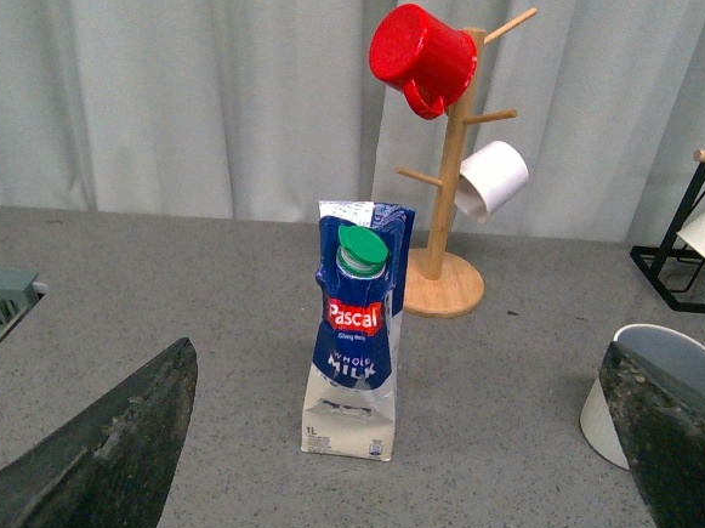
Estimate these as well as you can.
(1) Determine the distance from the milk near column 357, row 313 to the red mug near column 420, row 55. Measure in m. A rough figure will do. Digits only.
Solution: 0.22
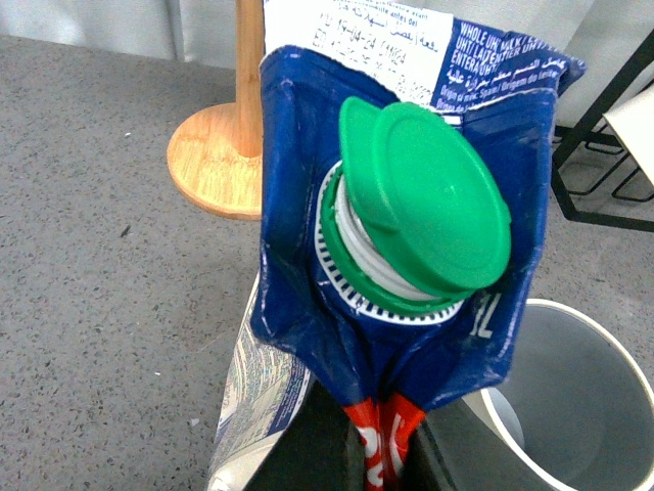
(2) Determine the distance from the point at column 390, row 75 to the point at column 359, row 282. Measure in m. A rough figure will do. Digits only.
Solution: 0.04
